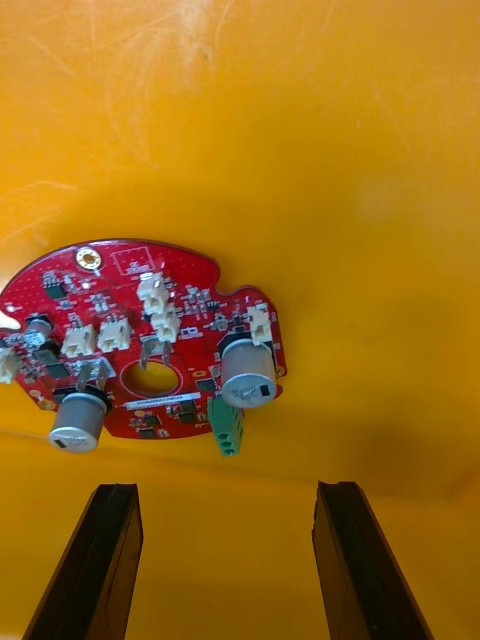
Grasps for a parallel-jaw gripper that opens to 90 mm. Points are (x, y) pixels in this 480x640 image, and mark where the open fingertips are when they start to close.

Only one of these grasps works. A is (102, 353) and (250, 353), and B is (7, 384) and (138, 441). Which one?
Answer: B

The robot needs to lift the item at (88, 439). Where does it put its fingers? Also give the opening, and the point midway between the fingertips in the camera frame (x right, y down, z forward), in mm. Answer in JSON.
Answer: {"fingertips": [[25, 398], [134, 422]], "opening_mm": 38, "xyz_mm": [-52, 36, 138]}

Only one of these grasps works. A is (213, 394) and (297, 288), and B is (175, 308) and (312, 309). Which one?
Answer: A

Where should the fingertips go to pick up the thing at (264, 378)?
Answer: [[182, 350], [308, 344]]

